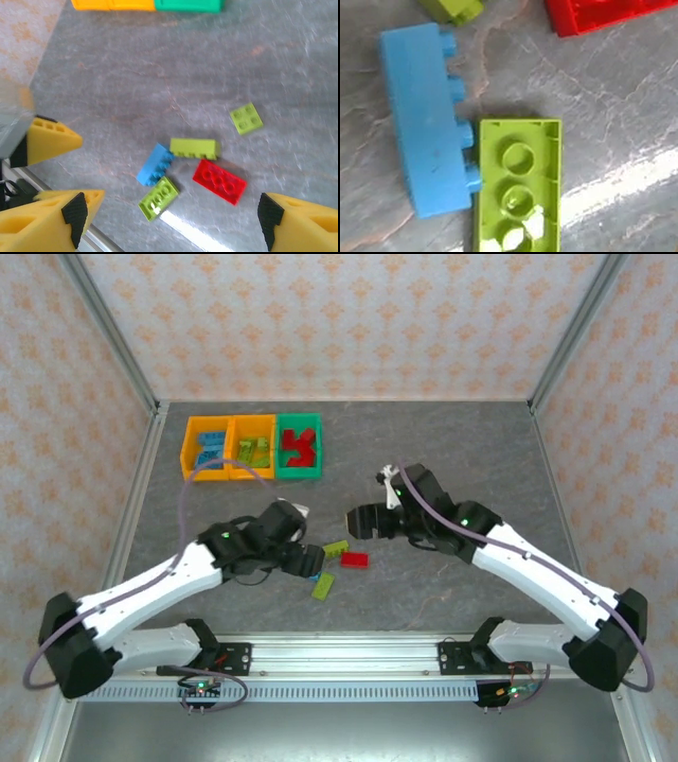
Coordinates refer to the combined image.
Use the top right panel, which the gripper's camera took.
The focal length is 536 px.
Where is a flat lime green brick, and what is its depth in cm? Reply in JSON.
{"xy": [518, 202], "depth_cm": 20.6}
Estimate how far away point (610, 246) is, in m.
0.22
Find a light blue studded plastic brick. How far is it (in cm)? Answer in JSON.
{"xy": [423, 124], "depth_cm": 17.7}
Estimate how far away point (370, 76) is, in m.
0.20
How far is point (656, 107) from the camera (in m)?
0.22
